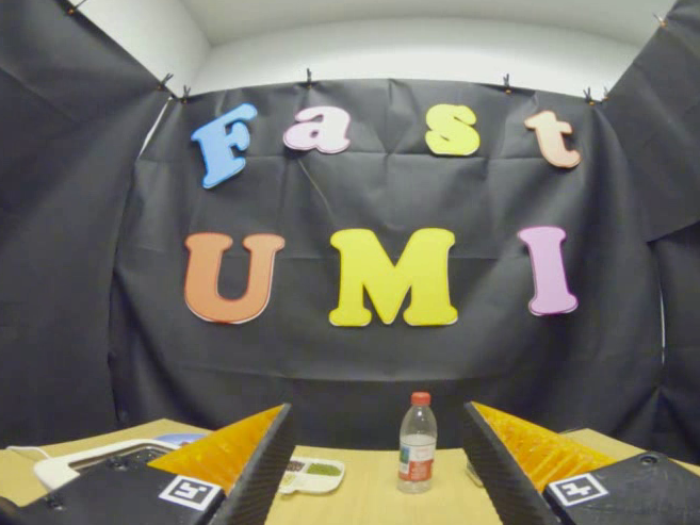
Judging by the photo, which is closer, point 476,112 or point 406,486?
point 406,486

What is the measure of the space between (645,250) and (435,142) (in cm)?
86.2

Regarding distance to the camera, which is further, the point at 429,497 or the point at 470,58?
the point at 470,58

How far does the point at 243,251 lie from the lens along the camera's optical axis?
3.320 feet

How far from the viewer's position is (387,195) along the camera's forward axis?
1036mm

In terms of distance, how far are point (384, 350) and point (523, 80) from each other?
56.10 inches

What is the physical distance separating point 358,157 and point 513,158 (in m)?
0.532

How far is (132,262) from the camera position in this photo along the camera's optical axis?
0.948m

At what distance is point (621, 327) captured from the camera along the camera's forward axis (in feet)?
2.685

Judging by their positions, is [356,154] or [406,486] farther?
[356,154]

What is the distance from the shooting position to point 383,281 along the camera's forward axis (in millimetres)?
966

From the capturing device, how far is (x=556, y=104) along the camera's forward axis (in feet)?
3.528

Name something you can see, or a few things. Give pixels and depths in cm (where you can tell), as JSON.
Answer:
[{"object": "water bottle", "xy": [418, 442]}, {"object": "small tray", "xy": [312, 474], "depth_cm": 53.9}, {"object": "table", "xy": [378, 505], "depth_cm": 42.8}]

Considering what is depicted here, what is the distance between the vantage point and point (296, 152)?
110.2 cm

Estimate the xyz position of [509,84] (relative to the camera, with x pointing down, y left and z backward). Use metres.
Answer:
(-0.895, -0.672, -1.181)

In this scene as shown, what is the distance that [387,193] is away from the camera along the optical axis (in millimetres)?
1037

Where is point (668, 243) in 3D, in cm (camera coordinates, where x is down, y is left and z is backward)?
(-6.6, -102.4, -74.6)

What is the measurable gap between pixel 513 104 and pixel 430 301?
95.5 centimetres
